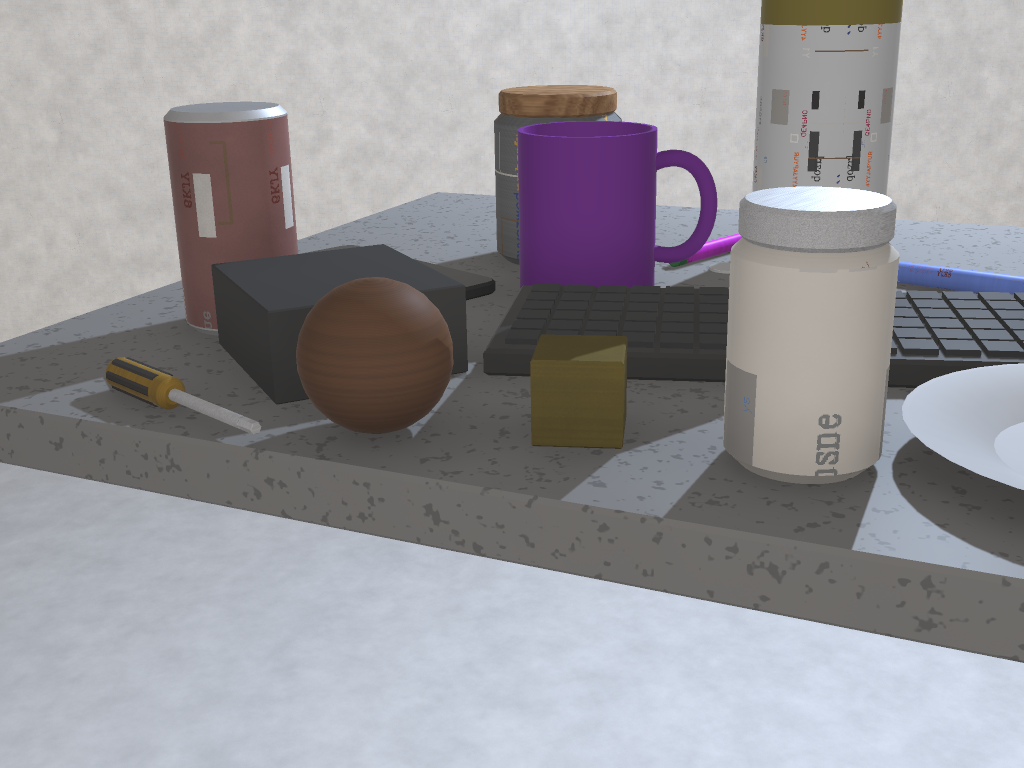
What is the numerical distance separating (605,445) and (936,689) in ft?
4.33

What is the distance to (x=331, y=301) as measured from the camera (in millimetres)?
481

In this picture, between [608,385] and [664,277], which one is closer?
[608,385]

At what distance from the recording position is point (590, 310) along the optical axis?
63.6 cm

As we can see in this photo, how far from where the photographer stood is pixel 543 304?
0.64 metres

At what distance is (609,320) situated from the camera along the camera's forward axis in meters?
0.61

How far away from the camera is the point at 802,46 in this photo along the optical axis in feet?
2.38

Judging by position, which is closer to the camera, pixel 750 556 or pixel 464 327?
pixel 750 556

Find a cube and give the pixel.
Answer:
(579, 391)

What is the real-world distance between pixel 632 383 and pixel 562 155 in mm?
172

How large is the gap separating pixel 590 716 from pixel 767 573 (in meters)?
1.23

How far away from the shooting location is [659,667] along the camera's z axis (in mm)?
1683

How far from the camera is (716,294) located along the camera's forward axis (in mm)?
653

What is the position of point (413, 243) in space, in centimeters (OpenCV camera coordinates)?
(-7.4, -10.5, 87.7)

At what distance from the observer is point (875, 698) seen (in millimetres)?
1601

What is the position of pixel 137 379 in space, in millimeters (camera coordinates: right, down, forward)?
(-174, -2, 543)

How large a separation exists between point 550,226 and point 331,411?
249mm

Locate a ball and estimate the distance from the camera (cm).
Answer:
[374,355], 46.8 cm

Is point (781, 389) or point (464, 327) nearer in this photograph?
point (781, 389)
